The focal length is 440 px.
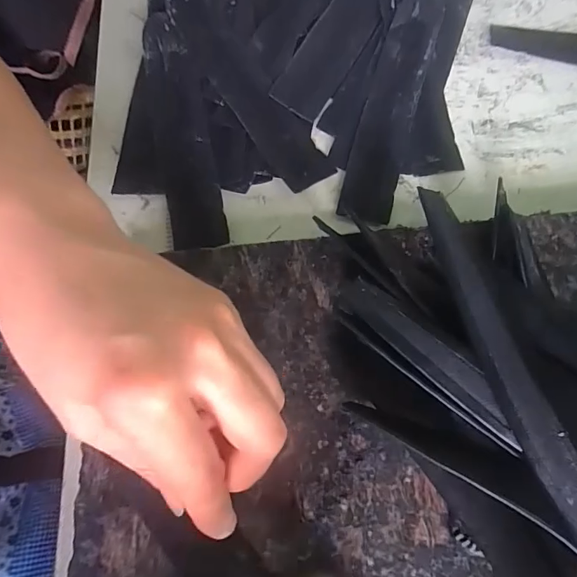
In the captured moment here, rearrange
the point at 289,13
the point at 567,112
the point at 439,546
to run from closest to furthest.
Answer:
the point at 439,546, the point at 567,112, the point at 289,13

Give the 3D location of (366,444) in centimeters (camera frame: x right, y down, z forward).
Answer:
(3.8, 7.4, 20.8)

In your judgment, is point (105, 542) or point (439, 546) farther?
point (105, 542)

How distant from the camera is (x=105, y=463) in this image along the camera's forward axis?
0.734 ft

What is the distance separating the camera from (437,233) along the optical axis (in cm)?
21.3

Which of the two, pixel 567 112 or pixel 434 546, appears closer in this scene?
pixel 434 546

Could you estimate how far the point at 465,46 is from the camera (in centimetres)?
29.8

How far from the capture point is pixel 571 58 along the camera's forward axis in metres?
0.282

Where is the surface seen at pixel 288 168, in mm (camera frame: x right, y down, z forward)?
(2, -78, 281)

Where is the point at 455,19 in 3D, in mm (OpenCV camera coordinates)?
(122, -196, 297)

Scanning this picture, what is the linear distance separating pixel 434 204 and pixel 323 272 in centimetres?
6.9

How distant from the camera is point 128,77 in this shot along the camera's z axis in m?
0.334

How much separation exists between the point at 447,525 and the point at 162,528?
0.129 m

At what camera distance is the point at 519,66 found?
0.939 feet

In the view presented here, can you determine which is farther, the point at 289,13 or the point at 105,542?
the point at 289,13

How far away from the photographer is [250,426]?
0.172m

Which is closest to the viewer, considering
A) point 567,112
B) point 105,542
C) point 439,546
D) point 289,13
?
point 439,546

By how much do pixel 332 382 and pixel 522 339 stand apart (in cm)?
9.2

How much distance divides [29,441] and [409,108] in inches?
13.47

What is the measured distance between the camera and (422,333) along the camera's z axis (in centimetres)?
19.6

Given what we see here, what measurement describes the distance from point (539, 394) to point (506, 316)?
3.8cm

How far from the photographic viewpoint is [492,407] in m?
0.182
